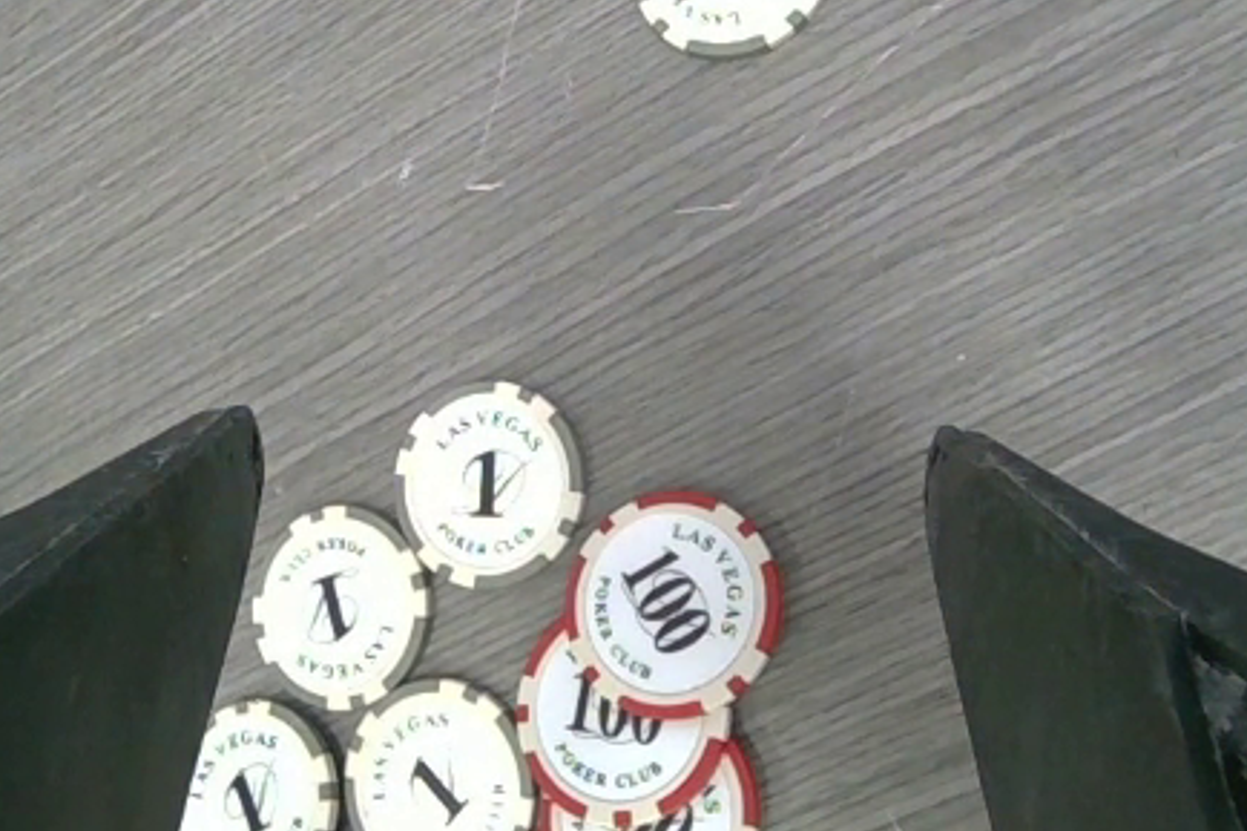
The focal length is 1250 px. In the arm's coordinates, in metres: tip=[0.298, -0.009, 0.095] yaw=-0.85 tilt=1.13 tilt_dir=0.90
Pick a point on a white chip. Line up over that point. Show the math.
White chip: pixel (343, 608)
Spot straight below the gripper: (756, 495)
Gap right in the picture: about -0.084 m
Gap up in the picture: about -0.021 m
Picture right, in the arm's axes = (cos(yaw), sin(yaw)) = (cos(-0.85), sin(-0.85)) = (0.660, -0.751)
Picture up, in the arm's axes = (-sin(yaw), cos(yaw)) = (0.751, 0.660)
Move = gap right * picture right + gap up * picture up = -0.084 * (0.660, -0.751) + (-0.021) * (0.751, 0.660) = (-0.071, 0.049) m
Goal = tip + move = (0.298, -0.009) + (-0.071, 0.049) = (0.227, 0.040) m
Length of the move = sqrt((-0.071)^2 + 0.049^2) = 0.086 m
Lined up to begin with (within 0.02 m)? 0.086 >= 0.02, so no
